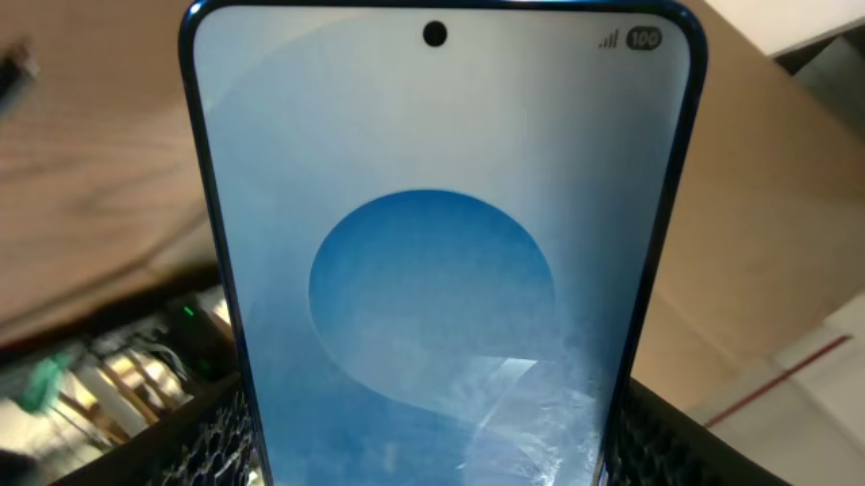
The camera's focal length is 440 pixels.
How far off are the gripper fingertips from the phone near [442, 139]? No need to be exact. Use a full sentence. The gap between the jaw tips and the phone is about 57 mm.
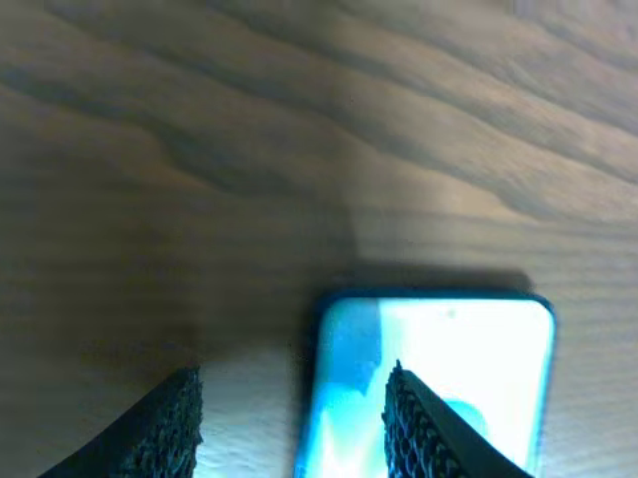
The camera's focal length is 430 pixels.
How far off are the gripper fingertips from the phone? No need to be exact. Use a full sentence. The gap between the jaw tips and the phone is about 53 mm.
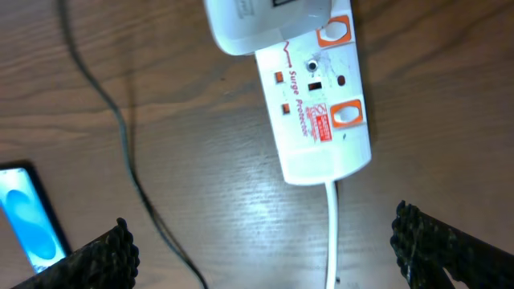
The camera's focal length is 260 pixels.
How far off are the gripper fingertips from the phone? No need to be exact. Use a full sentence. The gap between the jaw tips and the phone is about 359 mm.
